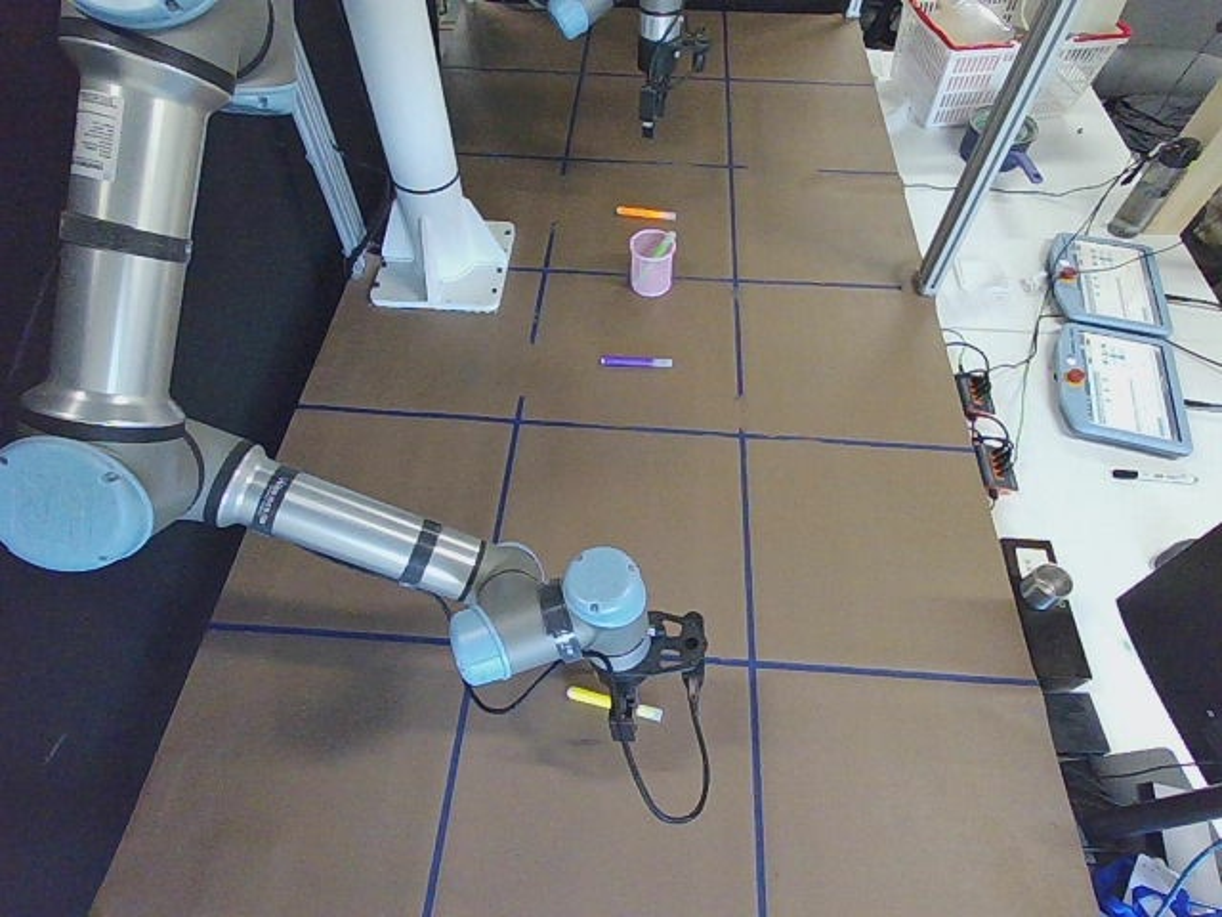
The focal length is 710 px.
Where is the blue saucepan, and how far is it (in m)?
(1022, 159), 1.765 m
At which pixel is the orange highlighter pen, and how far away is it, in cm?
(631, 211), 158.4 cm
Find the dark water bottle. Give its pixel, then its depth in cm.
(1169, 157), 157.0 cm
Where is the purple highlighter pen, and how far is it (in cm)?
(642, 362), 132.9 cm
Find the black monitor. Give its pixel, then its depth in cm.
(1173, 616), 91.1 cm
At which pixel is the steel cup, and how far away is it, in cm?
(1045, 585), 108.2 cm
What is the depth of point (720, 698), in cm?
98.0
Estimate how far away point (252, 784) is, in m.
0.917
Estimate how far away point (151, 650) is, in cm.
106.3
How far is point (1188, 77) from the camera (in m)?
2.501
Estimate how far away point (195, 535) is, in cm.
115.6
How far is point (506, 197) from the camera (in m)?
1.625
